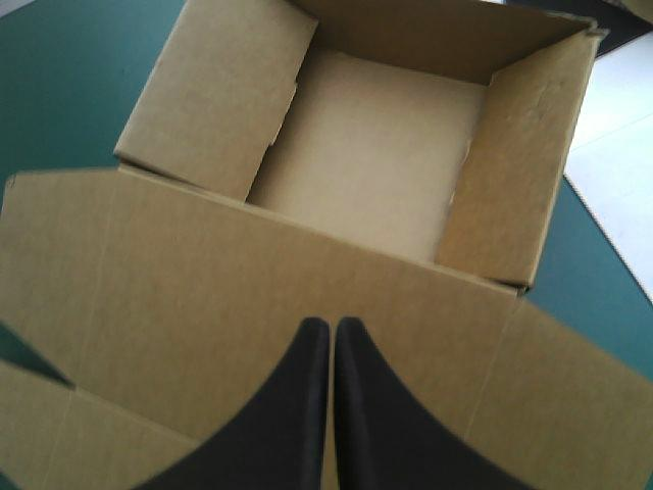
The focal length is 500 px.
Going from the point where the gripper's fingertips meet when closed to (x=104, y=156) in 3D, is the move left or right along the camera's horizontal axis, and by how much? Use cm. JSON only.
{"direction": "left", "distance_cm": 20.9}

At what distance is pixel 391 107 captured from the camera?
1.441 ft

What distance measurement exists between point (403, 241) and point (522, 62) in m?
0.16

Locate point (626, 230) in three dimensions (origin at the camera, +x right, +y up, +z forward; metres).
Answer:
(0.225, -0.007, 0.379)

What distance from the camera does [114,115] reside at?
488 millimetres

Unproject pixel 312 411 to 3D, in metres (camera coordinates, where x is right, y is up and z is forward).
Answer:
(-0.002, -0.030, 0.080)

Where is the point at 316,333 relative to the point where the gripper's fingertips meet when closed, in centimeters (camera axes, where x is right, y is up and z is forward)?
(-0.3, 0.8, -1.5)

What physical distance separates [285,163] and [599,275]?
262 millimetres

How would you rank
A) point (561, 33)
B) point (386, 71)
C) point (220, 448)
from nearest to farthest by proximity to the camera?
point (220, 448) < point (561, 33) < point (386, 71)

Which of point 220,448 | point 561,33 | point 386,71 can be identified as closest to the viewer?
point 220,448

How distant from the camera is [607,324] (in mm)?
363

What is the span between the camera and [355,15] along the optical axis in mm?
395

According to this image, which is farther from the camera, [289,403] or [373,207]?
[373,207]

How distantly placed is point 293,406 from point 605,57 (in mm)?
445

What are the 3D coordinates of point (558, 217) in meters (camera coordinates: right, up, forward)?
(0.179, 0.003, 0.388)

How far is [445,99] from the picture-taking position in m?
0.43

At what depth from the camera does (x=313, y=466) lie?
0.211ft

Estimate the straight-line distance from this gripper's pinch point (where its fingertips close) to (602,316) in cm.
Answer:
31.6

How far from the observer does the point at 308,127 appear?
447mm

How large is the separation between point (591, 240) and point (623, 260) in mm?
26

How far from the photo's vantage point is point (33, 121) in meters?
0.50

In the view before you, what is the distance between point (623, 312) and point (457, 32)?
0.23 m

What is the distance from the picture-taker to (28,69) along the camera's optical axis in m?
0.52

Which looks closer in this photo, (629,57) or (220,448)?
(220,448)

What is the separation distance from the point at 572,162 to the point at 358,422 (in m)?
0.38

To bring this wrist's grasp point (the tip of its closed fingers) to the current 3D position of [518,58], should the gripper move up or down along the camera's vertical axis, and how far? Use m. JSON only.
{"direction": "up", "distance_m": 0.153}

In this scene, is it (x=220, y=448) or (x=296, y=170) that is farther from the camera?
(x=296, y=170)
